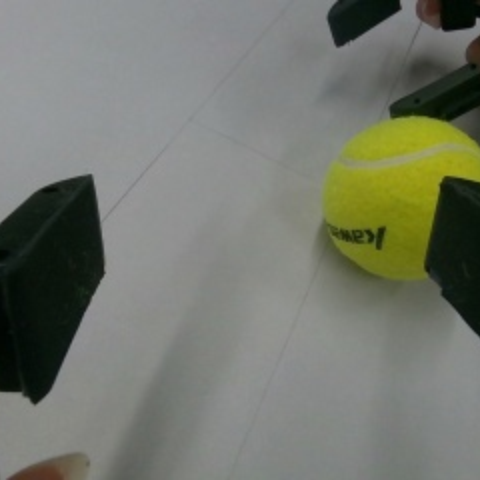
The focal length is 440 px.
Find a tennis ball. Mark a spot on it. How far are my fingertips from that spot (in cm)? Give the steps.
Where the fingertips would meet: pixel (257, 221), depth: about 10.8 cm
Tennis ball: pixel (393, 165), depth: about 15.4 cm
Ahead = object depth - fingertip depth = 15.4 - 10.8 = 4.6 cm
Right of the fingertips: about 5.0 cm
Down from the fingertips: about -2.2 cm
Total distance = sqrt(ahead^2 + right^2 + down^2) = sqrt(4.6^2 + 5.0^2 + (-2.2)^2) = 7.1 cm
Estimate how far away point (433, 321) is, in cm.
19.2
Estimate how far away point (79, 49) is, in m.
0.247
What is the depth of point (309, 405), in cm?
16.1
